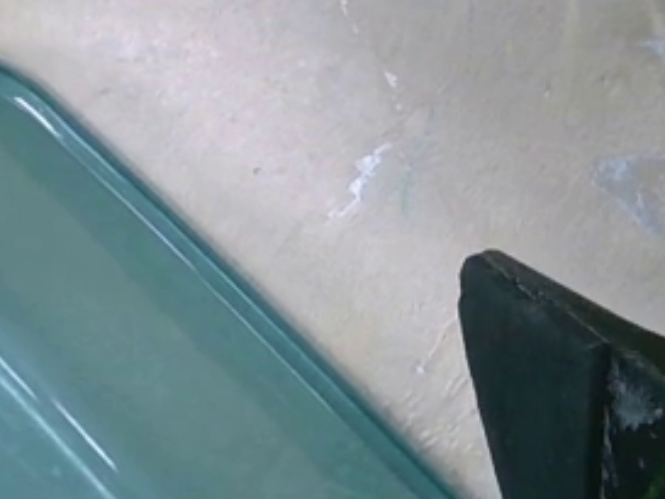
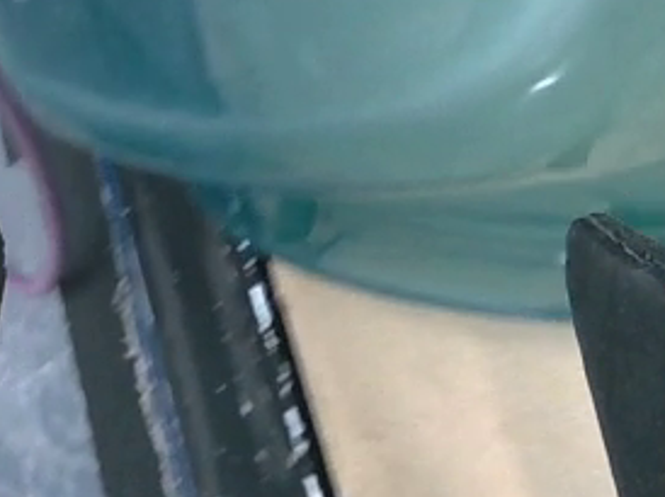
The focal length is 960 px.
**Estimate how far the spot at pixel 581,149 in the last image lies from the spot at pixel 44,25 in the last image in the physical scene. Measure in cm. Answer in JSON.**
{"estimate_cm": 19.3}

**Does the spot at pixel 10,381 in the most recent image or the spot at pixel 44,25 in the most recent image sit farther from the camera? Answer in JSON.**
{"estimate": "spot at pixel 10,381 in the most recent image"}

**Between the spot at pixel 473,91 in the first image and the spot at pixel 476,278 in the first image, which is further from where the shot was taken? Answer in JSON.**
{"estimate": "spot at pixel 473,91 in the first image"}

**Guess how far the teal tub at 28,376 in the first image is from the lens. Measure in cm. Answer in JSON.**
{"estimate_cm": 25.5}

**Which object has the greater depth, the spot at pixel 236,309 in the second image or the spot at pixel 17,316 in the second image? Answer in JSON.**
{"estimate": "spot at pixel 17,316 in the second image"}

